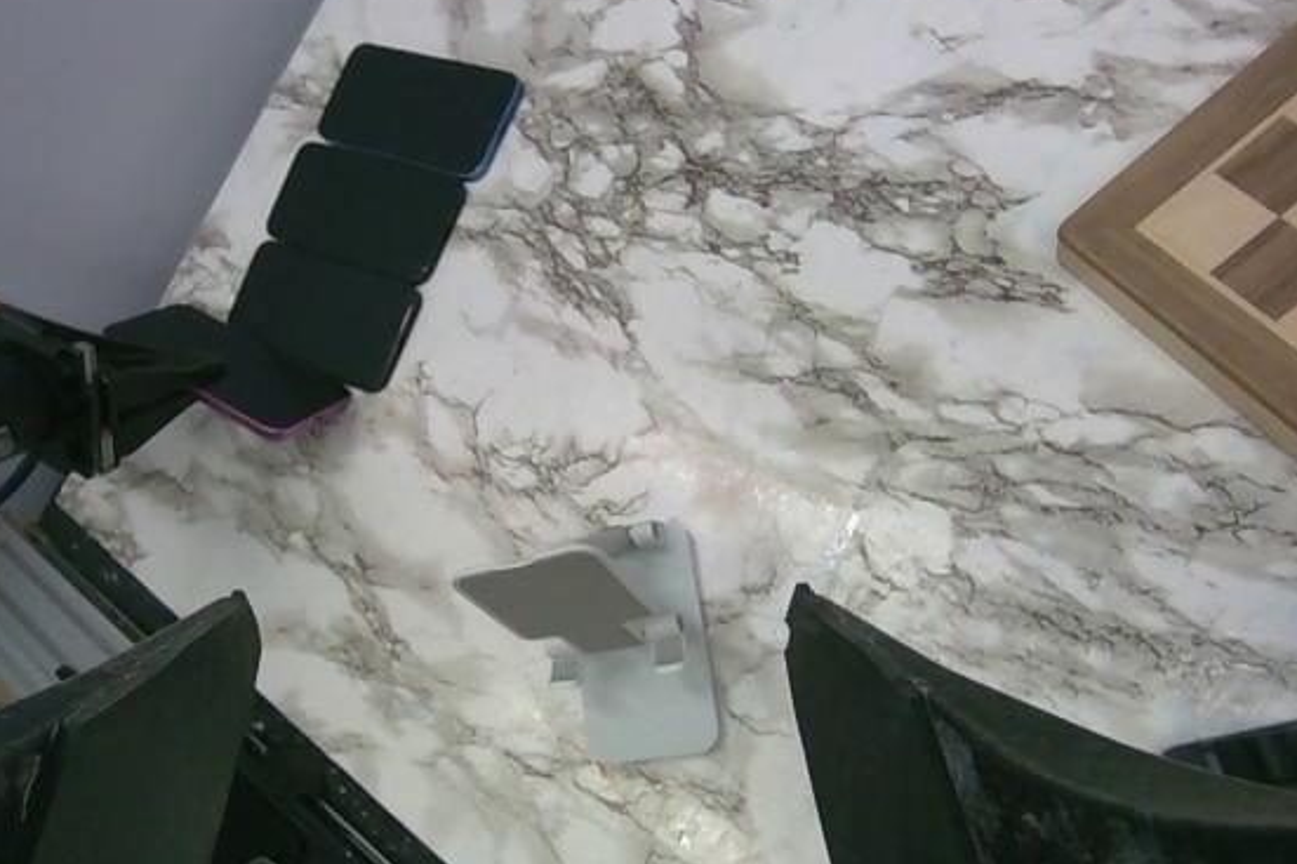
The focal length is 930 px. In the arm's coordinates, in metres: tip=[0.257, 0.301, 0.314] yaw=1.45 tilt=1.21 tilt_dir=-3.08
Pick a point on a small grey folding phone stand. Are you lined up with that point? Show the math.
Small grey folding phone stand: at (615, 596)
Spot straight below the gripper: (844, 714)
Offset right in the picture ~ -0.070 m
Offset up in the picture ~ 0.044 m
Picture right, in the arm's axes = (cos(yaw), sin(yaw)) = (cos(1.45), sin(1.45)) = (0.121, 0.993)
Picture up, in the arm's axes = (-sin(yaw), cos(yaw)) = (-0.993, 0.121)
Move = offset right * picture right + offset up * picture up = -0.070 * (0.121, 0.993) + 0.044 * (-0.993, 0.121) = (-0.052, -0.064) m
New position = tip + move = (0.257, 0.301) + (-0.052, -0.064) = (0.205, 0.237) m
Length of the move = sqrt((-0.052)**2 + (-0.064)**2) = 0.082 m
Lined up (within 0.02 m)? 0.082 >= 0.02, so no
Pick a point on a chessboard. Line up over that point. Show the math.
Chessboard: at (1192, 243)
Spot straight below the gripper: (844, 714)
Offset right in the picture ~ 0.157 m
Offset up in the picture ~ 0.171 m
Picture right, in the arm's axes = (cos(yaw), sin(yaw)) = (cos(1.45), sin(1.45)) = (0.121, 0.993)
Picture up, in the arm's axes = (-sin(yaw), cos(yaw)) = (-0.993, 0.121)
Move = offset right * picture right + offset up * picture up = 0.157 * (0.121, 0.993) + 0.171 * (-0.993, 0.121) = (-0.151, 0.177) m
New position = tip + move = (0.257, 0.301) + (-0.151, 0.177) = (0.106, 0.478) m
Length of the move = sqrt((-0.151)**2 + 0.177**2) = 0.233 m
Lined up before moving (within 0.02 m)? 0.233 >= 0.02, so no
